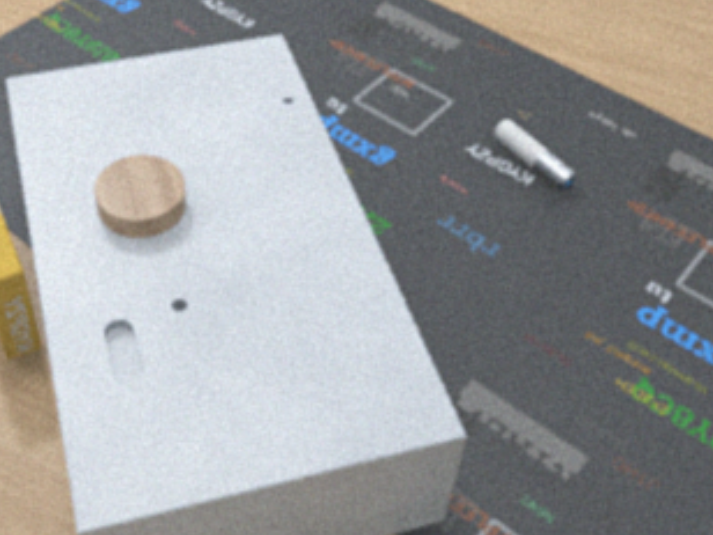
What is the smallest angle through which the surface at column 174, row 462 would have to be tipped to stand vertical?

90 degrees

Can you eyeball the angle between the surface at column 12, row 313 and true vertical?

0 degrees

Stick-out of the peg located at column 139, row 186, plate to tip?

1.0 cm

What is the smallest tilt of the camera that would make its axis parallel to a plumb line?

40 degrees

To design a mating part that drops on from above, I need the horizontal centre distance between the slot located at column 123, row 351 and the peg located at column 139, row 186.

6.7 cm

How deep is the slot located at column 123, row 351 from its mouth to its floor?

0.5 cm

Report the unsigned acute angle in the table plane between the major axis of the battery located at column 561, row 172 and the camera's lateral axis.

52 degrees

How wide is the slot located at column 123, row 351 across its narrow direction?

1.0 cm

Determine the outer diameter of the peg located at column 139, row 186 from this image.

3.4 cm

